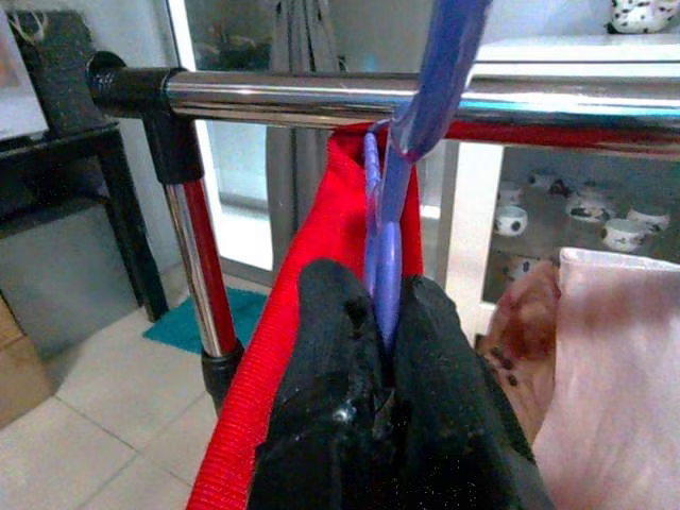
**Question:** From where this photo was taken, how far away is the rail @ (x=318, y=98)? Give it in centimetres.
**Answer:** 16.0 cm

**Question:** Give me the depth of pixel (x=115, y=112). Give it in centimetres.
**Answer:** 22.0 cm

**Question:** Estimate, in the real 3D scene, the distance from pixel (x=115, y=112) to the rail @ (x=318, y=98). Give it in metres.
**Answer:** 0.125 m

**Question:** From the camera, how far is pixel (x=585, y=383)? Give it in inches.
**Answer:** 10.5 in

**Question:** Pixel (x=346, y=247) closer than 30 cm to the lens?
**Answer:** yes

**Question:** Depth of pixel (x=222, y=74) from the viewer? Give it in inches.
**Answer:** 7.3 in

